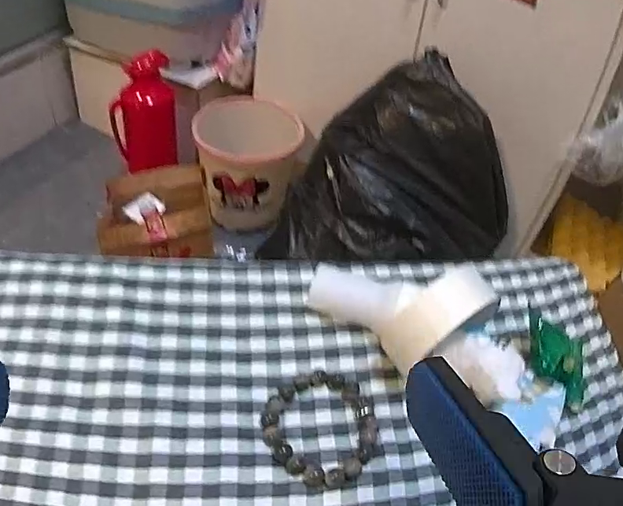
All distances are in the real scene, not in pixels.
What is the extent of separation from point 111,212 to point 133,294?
0.486 m

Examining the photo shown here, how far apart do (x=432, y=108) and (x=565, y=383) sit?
55.9cm

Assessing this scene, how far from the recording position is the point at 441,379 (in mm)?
104

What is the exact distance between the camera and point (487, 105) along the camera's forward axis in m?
0.819

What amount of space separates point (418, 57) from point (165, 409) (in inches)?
27.53

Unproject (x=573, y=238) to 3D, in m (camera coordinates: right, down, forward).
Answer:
(0.609, -0.023, 0.999)

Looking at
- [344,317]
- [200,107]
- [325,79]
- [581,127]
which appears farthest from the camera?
[200,107]

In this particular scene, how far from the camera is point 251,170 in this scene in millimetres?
945

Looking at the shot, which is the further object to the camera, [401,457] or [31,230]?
[31,230]

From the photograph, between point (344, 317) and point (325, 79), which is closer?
point (344, 317)

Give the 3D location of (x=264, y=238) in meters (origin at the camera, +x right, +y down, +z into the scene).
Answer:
(-0.103, -0.031, 1.065)

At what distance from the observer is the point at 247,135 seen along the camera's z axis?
105.9cm

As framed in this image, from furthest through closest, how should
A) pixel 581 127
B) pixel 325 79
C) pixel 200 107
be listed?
pixel 200 107, pixel 325 79, pixel 581 127

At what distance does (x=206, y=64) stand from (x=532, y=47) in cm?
71.6

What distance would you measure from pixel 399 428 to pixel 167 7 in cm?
92.4

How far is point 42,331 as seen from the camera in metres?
0.292

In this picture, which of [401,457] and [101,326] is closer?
[401,457]

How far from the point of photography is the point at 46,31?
107.0 centimetres

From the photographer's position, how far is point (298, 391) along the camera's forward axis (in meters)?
0.306

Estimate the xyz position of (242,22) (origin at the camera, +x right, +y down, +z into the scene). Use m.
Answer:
(-0.129, -0.481, 0.927)

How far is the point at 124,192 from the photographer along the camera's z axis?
2.595 feet

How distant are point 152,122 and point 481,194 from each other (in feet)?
2.188

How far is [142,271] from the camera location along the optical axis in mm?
342
